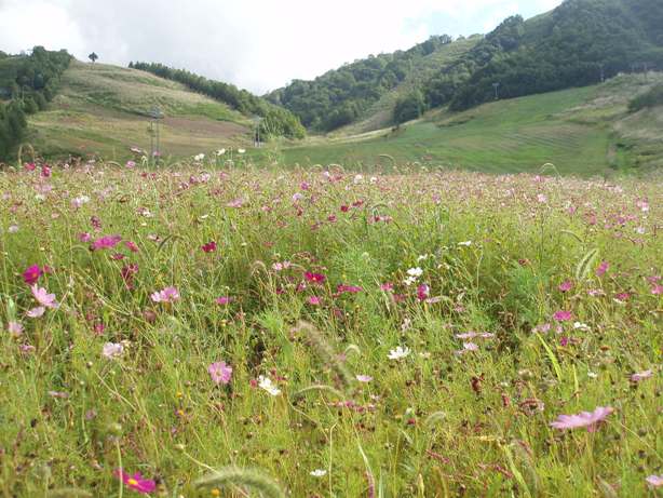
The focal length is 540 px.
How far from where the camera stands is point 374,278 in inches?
121

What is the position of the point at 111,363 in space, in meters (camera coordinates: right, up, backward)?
(-0.86, -0.45, -2.10)

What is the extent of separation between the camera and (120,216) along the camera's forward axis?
4.01 metres

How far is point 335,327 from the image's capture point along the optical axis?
2.86 m

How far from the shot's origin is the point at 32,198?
4133 millimetres

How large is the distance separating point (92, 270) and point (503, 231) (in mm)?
2948

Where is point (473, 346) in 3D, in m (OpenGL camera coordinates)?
(0.59, -0.41, -2.25)

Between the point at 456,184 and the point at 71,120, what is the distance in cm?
7123

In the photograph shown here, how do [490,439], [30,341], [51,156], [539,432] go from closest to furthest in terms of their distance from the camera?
[490,439] < [539,432] < [30,341] < [51,156]

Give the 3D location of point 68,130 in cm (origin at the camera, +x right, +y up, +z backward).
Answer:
(-2742, 1239, -5591)

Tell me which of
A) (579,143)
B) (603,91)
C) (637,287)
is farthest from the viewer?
(603,91)

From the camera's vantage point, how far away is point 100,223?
3740 millimetres

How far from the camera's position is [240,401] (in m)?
2.26

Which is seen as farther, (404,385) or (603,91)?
(603,91)

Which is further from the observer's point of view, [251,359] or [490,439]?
[251,359]

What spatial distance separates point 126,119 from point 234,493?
81.6 m

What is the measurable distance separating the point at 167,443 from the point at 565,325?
71.2 inches

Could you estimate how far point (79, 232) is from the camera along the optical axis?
364 centimetres

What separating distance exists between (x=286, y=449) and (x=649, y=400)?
50.8 inches

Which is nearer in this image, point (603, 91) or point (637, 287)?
point (637, 287)

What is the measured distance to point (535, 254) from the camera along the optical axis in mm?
3666

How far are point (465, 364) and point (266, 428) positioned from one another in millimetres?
945

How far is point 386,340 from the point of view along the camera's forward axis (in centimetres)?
258
